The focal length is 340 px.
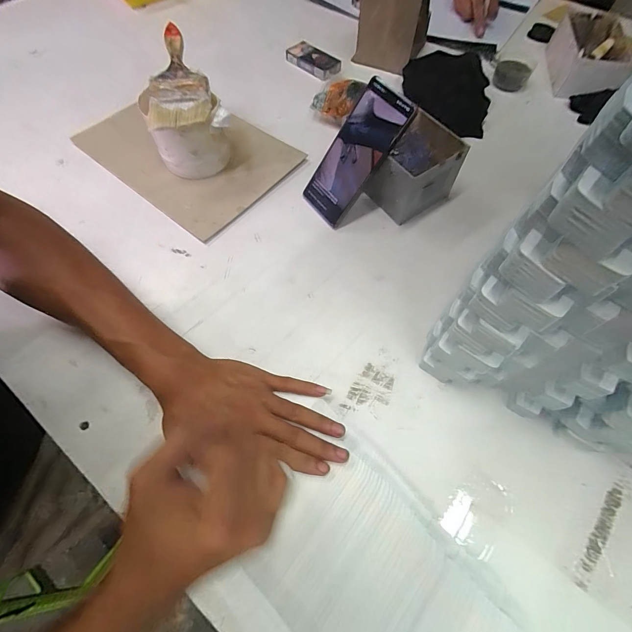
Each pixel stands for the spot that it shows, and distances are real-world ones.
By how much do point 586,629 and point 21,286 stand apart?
559mm

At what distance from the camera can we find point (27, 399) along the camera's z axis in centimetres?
35.1

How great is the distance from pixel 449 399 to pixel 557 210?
23.8 cm

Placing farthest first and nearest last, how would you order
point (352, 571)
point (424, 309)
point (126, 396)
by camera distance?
point (424, 309), point (126, 396), point (352, 571)

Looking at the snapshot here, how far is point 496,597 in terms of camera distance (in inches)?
10.65

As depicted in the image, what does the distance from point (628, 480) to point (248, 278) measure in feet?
1.463

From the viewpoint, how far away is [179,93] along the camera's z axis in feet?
1.427

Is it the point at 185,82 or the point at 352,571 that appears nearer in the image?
the point at 352,571

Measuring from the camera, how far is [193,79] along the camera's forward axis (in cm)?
44.7

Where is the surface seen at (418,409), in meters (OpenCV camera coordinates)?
(0.107, 0.098, 0.352)

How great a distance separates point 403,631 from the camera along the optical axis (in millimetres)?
252

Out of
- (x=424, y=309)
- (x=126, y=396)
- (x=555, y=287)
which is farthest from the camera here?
(x=424, y=309)

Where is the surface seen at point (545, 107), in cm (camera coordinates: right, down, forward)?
(38.4, -34.9, 56.5)

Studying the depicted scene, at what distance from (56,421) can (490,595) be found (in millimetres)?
426

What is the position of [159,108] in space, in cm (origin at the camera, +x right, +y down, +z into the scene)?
(-19.5, -25.9, 42.1)

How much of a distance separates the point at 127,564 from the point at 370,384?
0.813 ft

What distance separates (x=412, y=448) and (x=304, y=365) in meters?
0.136

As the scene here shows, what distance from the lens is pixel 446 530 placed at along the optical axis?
29.2 centimetres

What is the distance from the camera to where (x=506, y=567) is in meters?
0.285

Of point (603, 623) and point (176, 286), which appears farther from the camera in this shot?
point (176, 286)

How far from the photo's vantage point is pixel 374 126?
15.88 inches

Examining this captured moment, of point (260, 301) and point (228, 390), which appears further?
point (260, 301)

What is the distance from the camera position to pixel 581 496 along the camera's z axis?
1.043 feet
